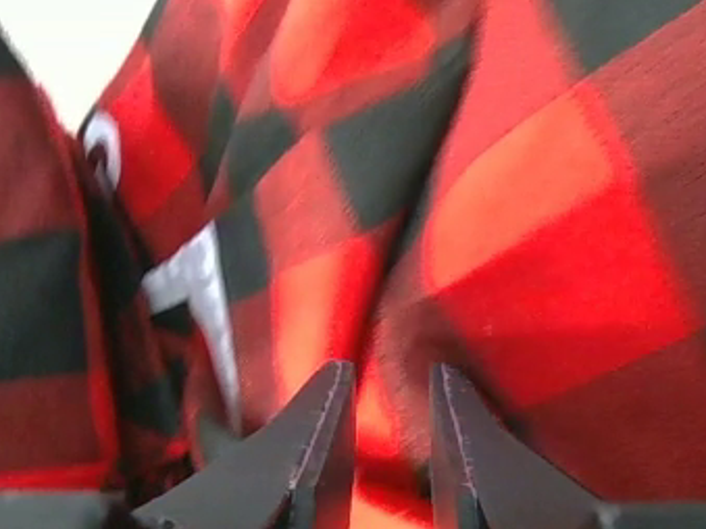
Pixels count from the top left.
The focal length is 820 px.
Hey, which is nearer the camera, pixel x=23, y=342 or pixel x=350, y=34?
Answer: Pixel x=350, y=34
Please tell me the depth of pixel x=298, y=490 as seen from the camera.
Answer: 8.7 cm
Less than 30 cm from the camera: is that where pixel x=311, y=196 is?
Answer: Yes
I want to know how far pixel x=619, y=92 is from the camera.
Answer: 11.9 cm
need distance pixel x=390, y=284 to pixel x=350, y=34
Answer: 5.0 cm
What depth would a depth sensor at the camera report for pixel x=390, y=284?
Answer: 16.2 cm
